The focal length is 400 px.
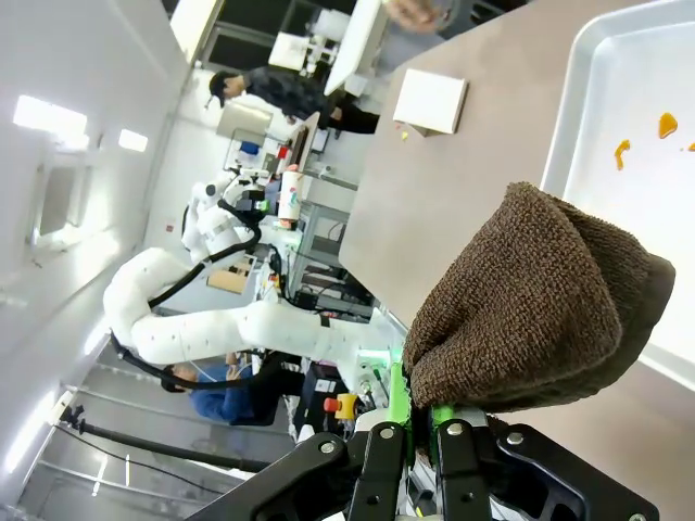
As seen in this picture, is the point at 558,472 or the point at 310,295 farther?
the point at 310,295

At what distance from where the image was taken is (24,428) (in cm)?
222.2

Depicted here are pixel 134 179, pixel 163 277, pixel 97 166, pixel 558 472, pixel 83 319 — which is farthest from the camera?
pixel 134 179

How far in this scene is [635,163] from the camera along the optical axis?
0.296 m

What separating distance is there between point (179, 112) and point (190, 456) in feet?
18.652

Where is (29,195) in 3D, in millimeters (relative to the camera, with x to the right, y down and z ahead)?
(-2023, -499, 1974)

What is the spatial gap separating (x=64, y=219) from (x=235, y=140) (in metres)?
3.338

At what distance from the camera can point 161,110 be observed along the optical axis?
4.361m

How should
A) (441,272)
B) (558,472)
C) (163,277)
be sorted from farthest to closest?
1. (163,277)
2. (441,272)
3. (558,472)

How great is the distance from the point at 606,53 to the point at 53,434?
3758 millimetres

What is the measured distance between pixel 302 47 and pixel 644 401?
4.789 meters

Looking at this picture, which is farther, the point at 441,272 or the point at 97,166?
the point at 97,166

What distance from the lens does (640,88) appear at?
0.289m

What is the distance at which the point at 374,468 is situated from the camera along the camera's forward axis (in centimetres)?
8.8

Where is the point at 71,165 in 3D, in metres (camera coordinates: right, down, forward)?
(-2.075, -0.824, 2.474)

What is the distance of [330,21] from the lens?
3840 millimetres

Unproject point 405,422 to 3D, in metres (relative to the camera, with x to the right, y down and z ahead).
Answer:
(0.019, 0.044, 0.109)

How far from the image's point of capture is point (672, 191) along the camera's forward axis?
252mm

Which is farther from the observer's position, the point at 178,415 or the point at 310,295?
the point at 178,415

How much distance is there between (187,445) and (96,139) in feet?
9.267

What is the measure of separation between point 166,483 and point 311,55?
178.71 inches

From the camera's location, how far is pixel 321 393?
2.150 metres

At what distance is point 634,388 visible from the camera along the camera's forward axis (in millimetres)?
259
